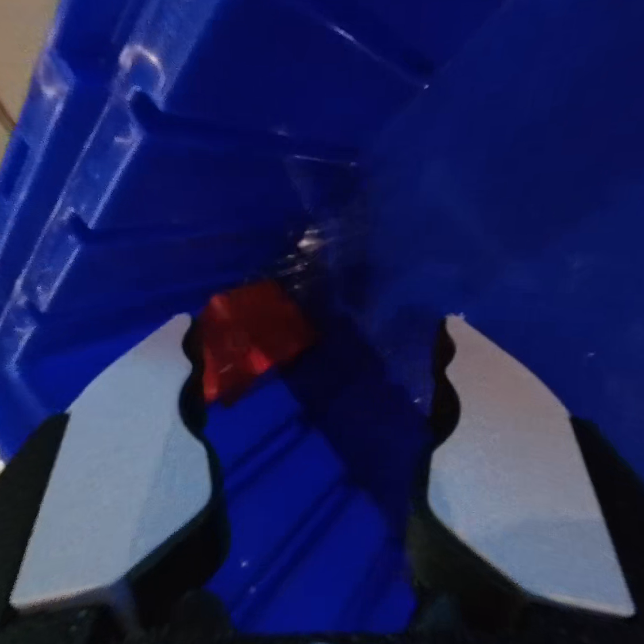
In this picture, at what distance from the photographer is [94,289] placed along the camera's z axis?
124mm

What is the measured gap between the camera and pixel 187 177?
10.8cm

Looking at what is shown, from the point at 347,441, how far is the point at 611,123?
13.8 centimetres

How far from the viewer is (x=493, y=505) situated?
0.071 metres

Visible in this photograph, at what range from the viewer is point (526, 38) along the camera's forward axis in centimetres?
13.3

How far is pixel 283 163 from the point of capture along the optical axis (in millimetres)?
131

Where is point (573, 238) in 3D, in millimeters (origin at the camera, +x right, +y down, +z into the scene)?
(73, -23, 138)

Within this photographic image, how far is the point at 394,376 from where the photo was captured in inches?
6.89

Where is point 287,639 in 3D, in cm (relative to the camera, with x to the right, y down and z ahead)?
(-0.4, 3.6, 5.0)

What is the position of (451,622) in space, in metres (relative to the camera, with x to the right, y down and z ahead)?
(0.017, 0.039, 0.058)

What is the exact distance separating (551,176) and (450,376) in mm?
75

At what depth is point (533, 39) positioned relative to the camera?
0.132 metres

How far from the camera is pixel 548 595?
59mm

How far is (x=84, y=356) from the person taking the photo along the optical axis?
0.475 ft
